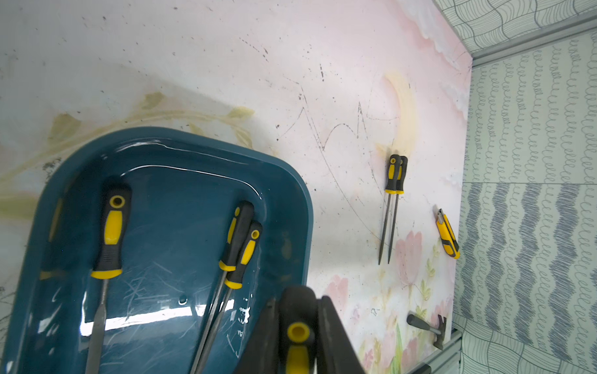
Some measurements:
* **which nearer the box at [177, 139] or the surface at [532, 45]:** box at [177, 139]
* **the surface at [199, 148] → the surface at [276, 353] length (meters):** 0.118
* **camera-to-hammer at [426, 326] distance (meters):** 0.468
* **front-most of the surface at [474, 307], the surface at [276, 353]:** surface at [276, 353]
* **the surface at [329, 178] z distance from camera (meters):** 0.299
